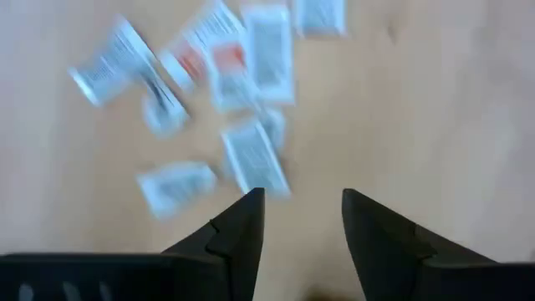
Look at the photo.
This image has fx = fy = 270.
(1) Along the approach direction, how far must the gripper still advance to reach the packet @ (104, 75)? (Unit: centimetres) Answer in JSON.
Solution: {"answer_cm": 11.9}
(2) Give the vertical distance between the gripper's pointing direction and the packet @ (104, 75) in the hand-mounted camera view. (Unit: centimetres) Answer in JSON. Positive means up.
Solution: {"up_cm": 4.1}
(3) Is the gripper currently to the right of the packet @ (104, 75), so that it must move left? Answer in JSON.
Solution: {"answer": true}
